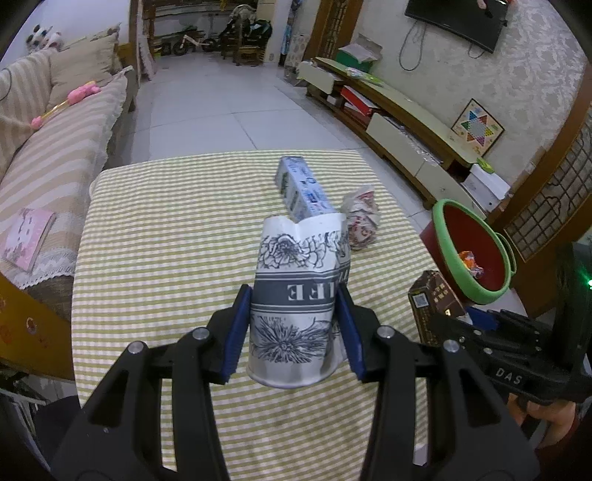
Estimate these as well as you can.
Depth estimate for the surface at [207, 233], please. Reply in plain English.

About 28.0 cm.

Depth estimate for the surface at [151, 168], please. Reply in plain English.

About 32.8 cm.

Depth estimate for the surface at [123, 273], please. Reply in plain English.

About 21.7 cm.

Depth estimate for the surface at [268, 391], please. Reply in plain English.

About 18.7 cm.

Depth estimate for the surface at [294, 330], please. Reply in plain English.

About 9.3 cm.

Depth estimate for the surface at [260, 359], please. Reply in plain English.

About 9.7 cm.

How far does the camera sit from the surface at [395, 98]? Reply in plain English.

That's 118.6 cm.

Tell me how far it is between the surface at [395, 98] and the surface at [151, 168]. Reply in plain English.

Roughly 145.9 cm.

